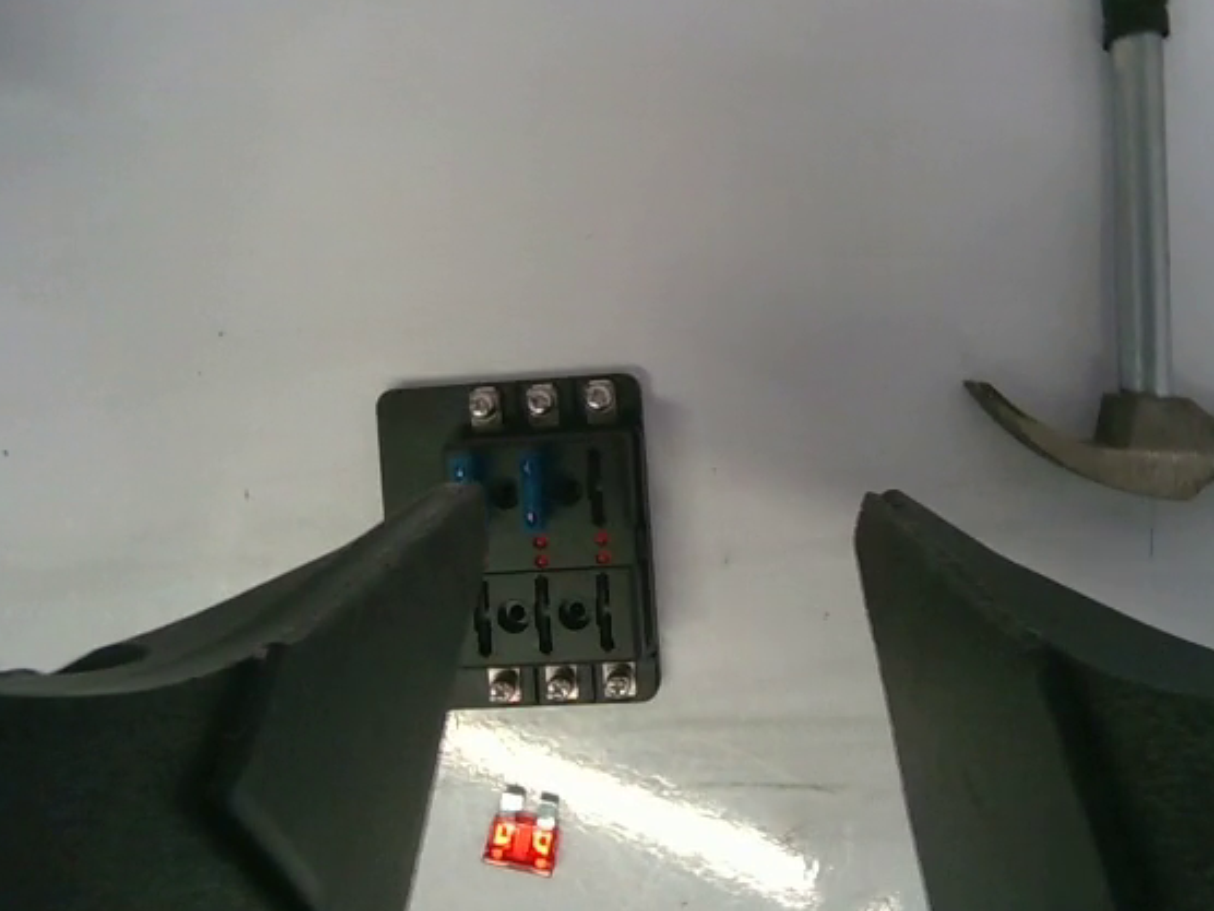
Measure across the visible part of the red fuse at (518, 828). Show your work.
Physical size ≈ 1.8 cm
Opposite edges: (494, 822), (557, 838)
Size in pixels = √((557 - 494)² + (838 - 822)²) = 65 px
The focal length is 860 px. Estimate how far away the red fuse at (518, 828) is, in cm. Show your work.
Distance = focal length · physical size / size in pixels = 860 · 1.8 / 65 = 23.8 cm
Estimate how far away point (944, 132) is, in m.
0.22
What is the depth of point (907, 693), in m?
0.12
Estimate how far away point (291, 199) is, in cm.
23.2
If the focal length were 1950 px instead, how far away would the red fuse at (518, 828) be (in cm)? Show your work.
Distance = focal length · physical size / size in pixels = 1950 · 1.8 / 65 = 54.0 cm
